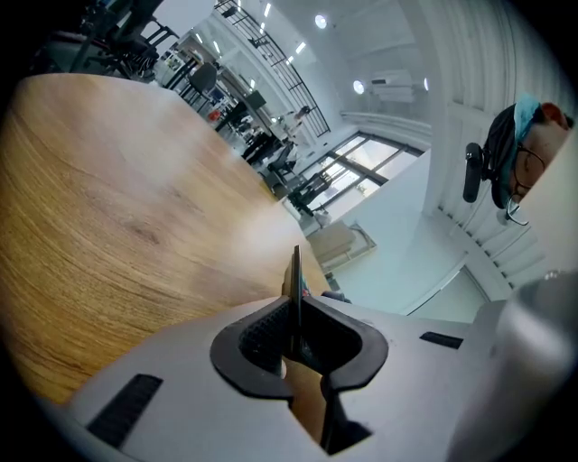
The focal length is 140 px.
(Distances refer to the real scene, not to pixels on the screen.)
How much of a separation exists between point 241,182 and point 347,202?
3.609 meters

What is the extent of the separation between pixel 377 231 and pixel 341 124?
5.580 metres

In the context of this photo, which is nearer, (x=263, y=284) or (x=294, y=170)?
(x=263, y=284)

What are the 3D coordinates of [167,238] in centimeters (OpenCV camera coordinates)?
(-13.3, 1.0, 11.6)

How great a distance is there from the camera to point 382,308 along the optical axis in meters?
1.776

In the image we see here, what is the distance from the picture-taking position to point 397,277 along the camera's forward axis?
73.58 inches

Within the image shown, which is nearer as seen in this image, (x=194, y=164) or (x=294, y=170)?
(x=194, y=164)

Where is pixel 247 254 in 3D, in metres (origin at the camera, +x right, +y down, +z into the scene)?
(-0.079, 0.045, 0.229)

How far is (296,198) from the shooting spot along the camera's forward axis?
2.453 meters

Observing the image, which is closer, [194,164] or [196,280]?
[196,280]

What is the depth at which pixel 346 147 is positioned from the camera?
4765 millimetres

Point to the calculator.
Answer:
[295, 280]

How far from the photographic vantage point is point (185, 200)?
0.170 metres

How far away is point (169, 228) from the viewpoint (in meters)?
0.124

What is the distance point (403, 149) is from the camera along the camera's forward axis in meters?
3.294

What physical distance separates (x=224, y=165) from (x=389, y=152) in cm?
517.7

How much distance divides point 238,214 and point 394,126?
19.072ft

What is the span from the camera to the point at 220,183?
0.301 meters
